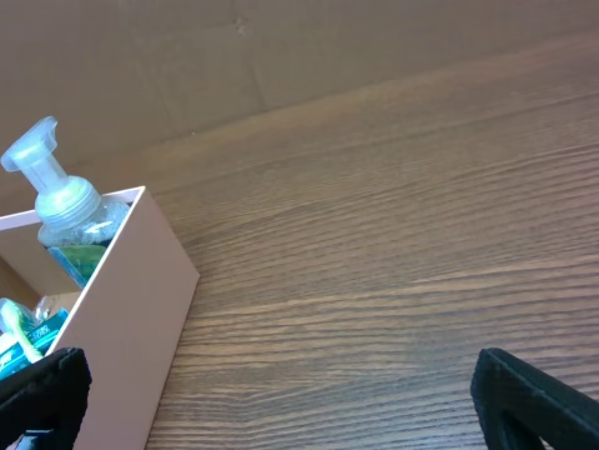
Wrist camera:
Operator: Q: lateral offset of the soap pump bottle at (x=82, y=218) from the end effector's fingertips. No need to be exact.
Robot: 14 cm left
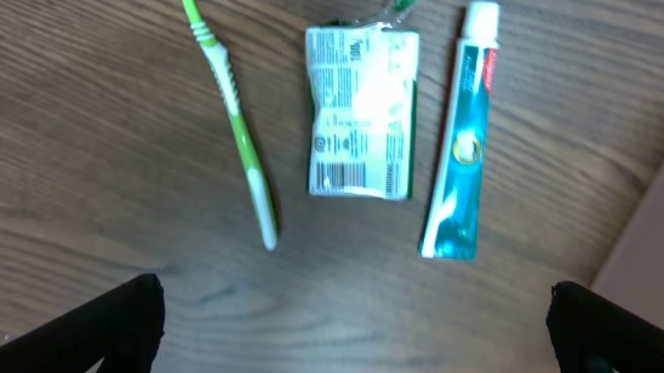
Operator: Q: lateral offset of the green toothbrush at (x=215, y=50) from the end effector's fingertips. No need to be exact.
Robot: 8 cm left
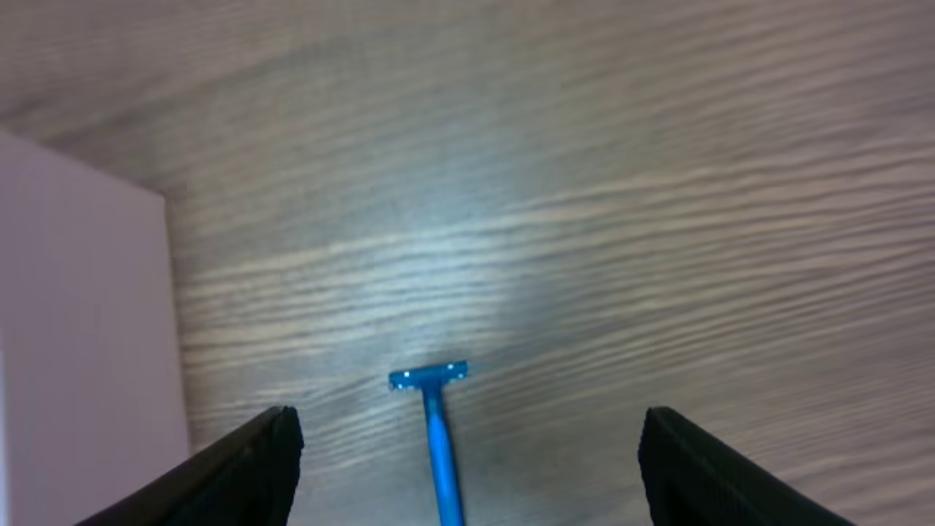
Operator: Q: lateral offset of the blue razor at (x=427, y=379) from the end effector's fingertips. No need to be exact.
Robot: 2 cm left
